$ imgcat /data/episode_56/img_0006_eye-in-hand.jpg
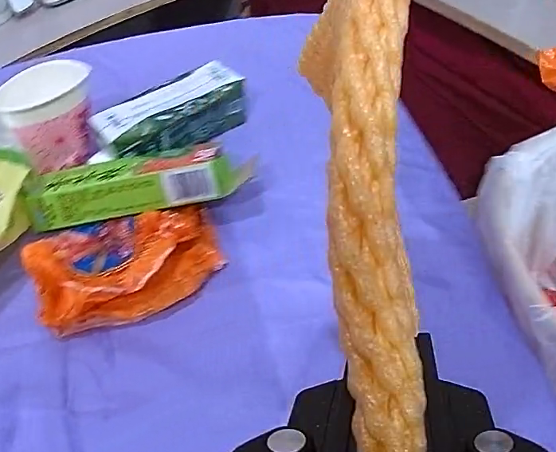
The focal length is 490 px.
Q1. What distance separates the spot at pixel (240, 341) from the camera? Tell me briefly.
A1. Somewhere near 0.285 m.

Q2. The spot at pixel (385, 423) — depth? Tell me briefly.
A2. Approximately 0.075 m.

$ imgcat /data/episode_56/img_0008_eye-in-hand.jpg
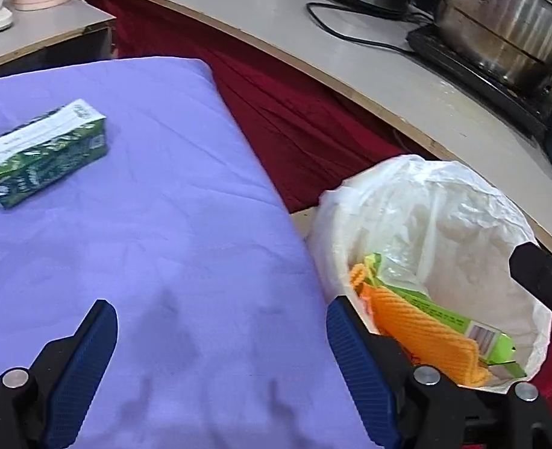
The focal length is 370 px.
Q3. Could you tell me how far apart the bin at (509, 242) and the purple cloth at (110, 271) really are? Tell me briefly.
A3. 0.398 m or so.

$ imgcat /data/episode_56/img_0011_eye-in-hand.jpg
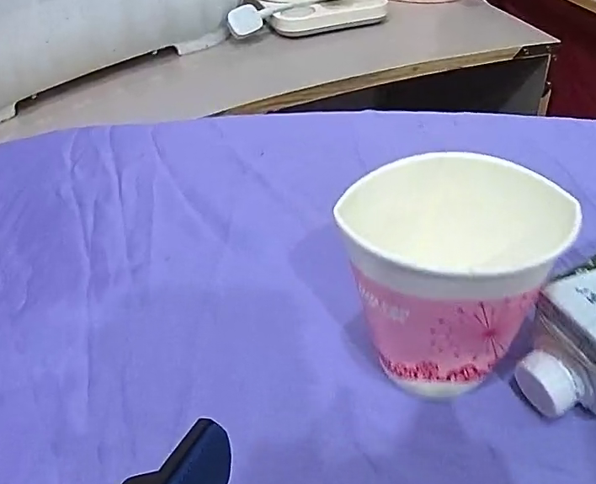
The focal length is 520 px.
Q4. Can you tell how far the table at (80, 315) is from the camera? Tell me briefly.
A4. Roughly 0.246 m.

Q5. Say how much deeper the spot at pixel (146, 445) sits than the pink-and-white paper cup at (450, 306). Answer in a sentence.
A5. The spot at pixel (146, 445) is 0.039 m farther back.

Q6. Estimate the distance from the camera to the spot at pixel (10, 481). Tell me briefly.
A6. Approximately 0.183 m.

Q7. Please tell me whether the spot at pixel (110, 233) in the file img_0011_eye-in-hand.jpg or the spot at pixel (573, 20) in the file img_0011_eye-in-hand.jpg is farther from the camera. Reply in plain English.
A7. Looks like the spot at pixel (573, 20) in the file img_0011_eye-in-hand.jpg.

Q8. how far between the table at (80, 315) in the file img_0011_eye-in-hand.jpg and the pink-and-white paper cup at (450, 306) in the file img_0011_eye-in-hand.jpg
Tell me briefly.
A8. Somewhere around 0.184 m.

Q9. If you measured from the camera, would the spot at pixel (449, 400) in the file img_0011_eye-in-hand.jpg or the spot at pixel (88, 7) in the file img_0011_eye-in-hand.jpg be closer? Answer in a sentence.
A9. The spot at pixel (449, 400) in the file img_0011_eye-in-hand.jpg is nearer.

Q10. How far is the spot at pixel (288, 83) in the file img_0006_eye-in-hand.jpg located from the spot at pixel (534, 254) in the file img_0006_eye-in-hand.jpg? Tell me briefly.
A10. Close to 0.300 m.

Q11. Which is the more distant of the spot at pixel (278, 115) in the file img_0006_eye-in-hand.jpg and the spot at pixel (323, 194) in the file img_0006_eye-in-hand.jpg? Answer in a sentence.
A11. The more distant is the spot at pixel (278, 115) in the file img_0006_eye-in-hand.jpg.

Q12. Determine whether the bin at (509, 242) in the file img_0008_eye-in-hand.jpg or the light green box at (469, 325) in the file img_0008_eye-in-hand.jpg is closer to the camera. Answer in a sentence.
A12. That's the light green box.

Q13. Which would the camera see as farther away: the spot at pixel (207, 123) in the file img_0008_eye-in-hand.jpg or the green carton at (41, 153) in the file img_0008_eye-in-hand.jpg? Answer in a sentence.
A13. The spot at pixel (207, 123) in the file img_0008_eye-in-hand.jpg is further away.

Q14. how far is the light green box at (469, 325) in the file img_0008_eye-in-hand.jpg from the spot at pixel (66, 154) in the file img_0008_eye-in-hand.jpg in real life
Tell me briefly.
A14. About 0.365 m apart.

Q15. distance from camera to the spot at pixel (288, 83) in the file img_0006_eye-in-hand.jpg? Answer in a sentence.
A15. That's 0.443 m.

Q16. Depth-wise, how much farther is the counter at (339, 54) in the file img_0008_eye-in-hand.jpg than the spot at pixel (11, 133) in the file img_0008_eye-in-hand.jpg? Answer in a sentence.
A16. It's 0.247 m deeper.

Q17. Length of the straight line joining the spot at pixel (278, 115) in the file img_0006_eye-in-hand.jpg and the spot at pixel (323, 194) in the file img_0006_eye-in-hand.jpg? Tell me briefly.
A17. About 0.099 m, straight-line.

